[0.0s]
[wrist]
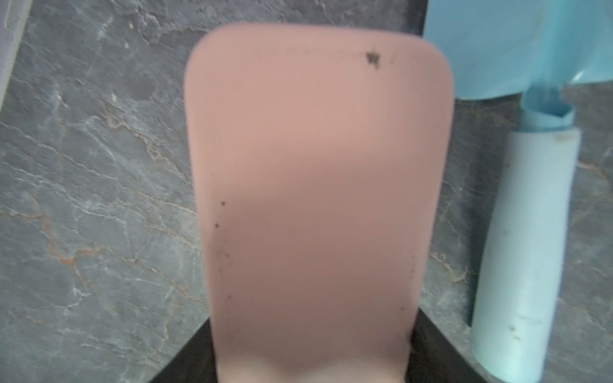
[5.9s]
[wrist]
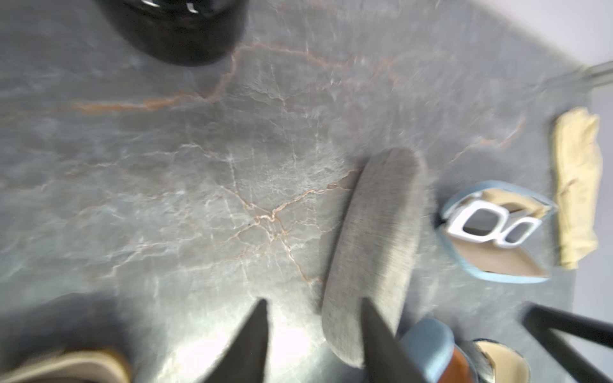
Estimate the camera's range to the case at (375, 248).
0.158 metres
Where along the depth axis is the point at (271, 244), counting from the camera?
0.175 metres
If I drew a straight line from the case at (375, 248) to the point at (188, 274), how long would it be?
0.135 metres
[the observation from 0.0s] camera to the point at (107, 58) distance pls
0.100 metres
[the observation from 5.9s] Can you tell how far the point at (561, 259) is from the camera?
0.365 metres
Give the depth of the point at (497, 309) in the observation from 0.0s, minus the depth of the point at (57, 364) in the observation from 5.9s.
-0.023 metres
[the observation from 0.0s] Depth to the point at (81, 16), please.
0.097 metres
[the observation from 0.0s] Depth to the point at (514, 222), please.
0.080 metres
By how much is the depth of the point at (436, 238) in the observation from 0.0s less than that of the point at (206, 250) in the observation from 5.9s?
0.052 metres
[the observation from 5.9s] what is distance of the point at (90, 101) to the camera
0.130 metres
